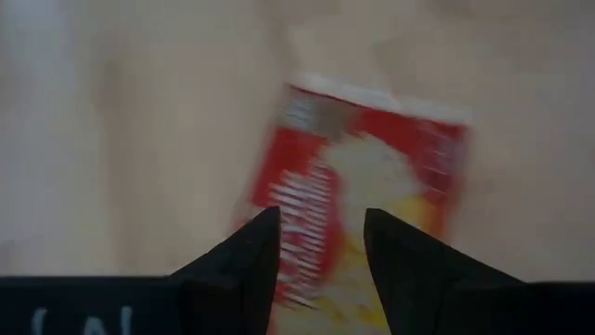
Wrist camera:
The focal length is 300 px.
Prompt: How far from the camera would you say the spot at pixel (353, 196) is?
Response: Approximately 16.5 cm.

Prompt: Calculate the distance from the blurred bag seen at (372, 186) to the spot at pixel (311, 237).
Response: Approximately 4.4 cm.

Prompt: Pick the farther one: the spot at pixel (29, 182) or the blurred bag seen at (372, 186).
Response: The spot at pixel (29, 182).

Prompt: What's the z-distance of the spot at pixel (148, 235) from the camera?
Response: Approximately 18.0 cm.

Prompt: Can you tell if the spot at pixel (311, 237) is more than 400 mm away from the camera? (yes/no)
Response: No.

